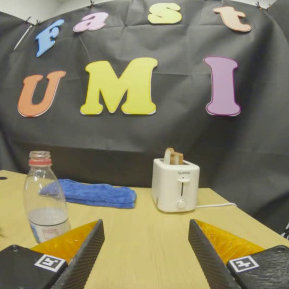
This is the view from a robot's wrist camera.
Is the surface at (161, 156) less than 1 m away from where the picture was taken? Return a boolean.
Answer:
True
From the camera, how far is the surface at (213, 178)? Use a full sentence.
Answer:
Measured from the camera, the surface at (213, 178) is 0.716 m away.
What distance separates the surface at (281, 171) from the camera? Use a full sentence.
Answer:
The camera is separated from the surface at (281, 171) by 0.596 m.
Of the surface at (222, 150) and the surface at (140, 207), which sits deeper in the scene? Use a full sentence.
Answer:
Of the surface at (222, 150) and the surface at (140, 207), the one sitting further away is the surface at (222, 150).
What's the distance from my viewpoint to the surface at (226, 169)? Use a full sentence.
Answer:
Relative to the camera, the surface at (226, 169) sits at a depth of 0.688 m.
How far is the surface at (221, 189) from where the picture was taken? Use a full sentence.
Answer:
The camera is separated from the surface at (221, 189) by 0.693 m.
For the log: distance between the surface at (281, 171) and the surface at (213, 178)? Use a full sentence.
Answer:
The real-world distance between the surface at (281, 171) and the surface at (213, 178) is approximately 0.328 m.
